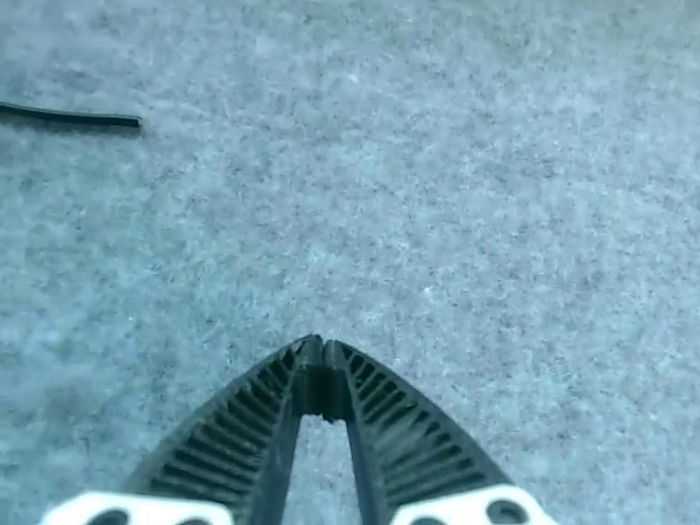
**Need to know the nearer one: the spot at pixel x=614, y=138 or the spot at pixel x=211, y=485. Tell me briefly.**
That would be the spot at pixel x=211, y=485.

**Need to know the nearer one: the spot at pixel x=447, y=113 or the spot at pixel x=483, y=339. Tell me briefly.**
That would be the spot at pixel x=483, y=339.

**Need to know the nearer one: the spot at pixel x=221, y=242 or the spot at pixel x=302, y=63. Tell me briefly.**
That would be the spot at pixel x=221, y=242.

